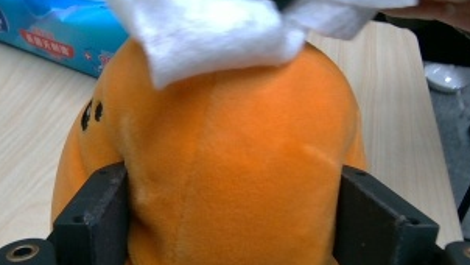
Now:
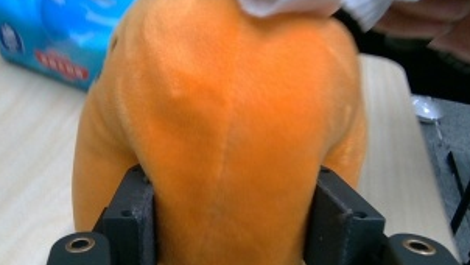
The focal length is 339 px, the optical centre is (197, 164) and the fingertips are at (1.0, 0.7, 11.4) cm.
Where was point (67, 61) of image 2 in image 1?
[52, 39]
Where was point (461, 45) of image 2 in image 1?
out of view
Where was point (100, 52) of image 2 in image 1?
[82, 29]
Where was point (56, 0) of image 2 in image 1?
out of view
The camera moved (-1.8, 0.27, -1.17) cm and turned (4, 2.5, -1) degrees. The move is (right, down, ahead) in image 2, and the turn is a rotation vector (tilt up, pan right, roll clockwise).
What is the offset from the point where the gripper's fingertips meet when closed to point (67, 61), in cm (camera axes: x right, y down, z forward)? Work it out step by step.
Match in image 1: (52, 39)
Lens distortion: small
Without the rotation = (52, 39) rotated by (-4, -2.5, 1) degrees = (40, 61)
Shift in x = 40 - 67 = -27 px
Pixels from centre = 40 - 197 = -157 px
Depth = (focal length × move right - pixels from centre × move ahead) / shift = (339 × (-1.8) - (-157) × (-1.17)) / (-27) = (-610.2 - 183.69) / (-27) = -793.89 / (-27) = 29.4 cm
Right of the camera = (x - centre x) × depth / focal length = (67 - 197) × 29.4 / 339 = -11.3 cm
Down from the camera = (y - centre y) × depth / focal length = (61 - 164) × 29.4 / 339 = -8.9 cm
Offset = (right, down, depth) - fingertips = (-11.3, -8.9, 29.4) - (1.0, 0.7, 11.4) = (-12.3, -9.6, 18.0) cm
Between the fingers? no
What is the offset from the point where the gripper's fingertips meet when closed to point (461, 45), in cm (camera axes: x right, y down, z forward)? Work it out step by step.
Match in image 1: out of view, so can't triangulate
Depth ≈ 18.1 cm
Right of the camera ≈ 14.3 cm
Down from the camera ≈ -6.4 cm
Offset = (right, down, depth) - fingertips = (14.3, -6.4, 18.1) - (1.0, 0.7, 11.4) = (13.3, -7.1, 6.7) cm
Between the fingers? no
